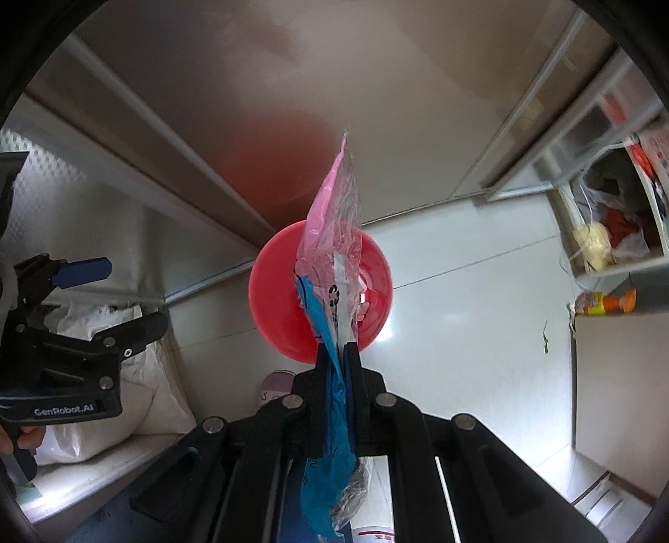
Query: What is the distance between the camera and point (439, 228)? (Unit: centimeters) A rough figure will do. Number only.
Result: 61
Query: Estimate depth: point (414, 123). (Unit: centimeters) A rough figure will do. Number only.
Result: 24
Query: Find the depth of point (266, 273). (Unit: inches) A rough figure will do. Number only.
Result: 17
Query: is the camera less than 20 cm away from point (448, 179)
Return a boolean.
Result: False
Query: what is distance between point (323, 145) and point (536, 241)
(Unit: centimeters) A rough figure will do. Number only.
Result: 70
